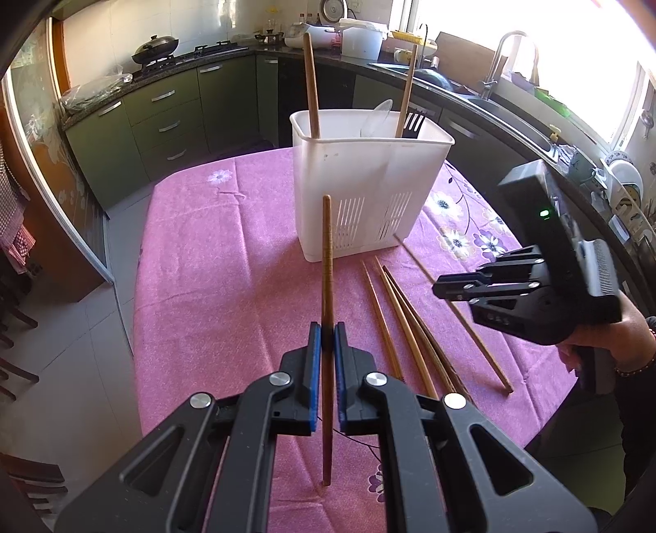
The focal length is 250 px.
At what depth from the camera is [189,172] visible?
0.387 metres

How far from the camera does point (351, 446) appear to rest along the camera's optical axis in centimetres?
18.4

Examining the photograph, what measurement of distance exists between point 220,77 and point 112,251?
1245mm

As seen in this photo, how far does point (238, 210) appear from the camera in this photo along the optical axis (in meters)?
0.334

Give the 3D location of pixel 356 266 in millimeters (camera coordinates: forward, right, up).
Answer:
(294, 37, 2)

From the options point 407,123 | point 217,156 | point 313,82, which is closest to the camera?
point 313,82

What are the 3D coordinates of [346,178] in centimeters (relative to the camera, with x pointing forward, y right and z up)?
(19.6, 1.7, 7.3)

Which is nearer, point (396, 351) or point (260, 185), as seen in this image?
point (396, 351)

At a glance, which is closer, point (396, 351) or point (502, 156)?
point (396, 351)

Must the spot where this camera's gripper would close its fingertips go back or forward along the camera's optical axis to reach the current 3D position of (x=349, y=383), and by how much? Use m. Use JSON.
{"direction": "back", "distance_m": 0.049}

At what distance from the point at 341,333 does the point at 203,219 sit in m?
0.293

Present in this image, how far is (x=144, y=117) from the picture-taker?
38.69 inches

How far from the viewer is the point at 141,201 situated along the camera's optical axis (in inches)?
52.79

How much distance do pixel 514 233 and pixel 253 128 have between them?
69.26 inches

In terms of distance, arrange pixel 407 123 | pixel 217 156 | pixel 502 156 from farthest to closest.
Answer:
pixel 217 156, pixel 502 156, pixel 407 123

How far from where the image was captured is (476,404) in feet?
0.675

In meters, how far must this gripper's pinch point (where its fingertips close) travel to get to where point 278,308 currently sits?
0.136

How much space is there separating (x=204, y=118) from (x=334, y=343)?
1739 mm

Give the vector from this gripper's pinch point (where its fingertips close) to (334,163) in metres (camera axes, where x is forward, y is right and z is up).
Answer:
(0.049, 0.007, 0.114)

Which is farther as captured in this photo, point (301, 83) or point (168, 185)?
point (301, 83)

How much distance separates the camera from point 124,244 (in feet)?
3.723

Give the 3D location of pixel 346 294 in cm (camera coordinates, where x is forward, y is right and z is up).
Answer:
(27.3, 2.2, -2.8)

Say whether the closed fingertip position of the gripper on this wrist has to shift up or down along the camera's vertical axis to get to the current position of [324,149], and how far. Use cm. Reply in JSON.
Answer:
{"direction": "up", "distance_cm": 12.0}

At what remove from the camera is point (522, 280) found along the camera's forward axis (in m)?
0.172

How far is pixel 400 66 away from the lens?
33.89 inches

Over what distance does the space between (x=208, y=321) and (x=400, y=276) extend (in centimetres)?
22.2

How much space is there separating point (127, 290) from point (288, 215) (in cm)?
116.9
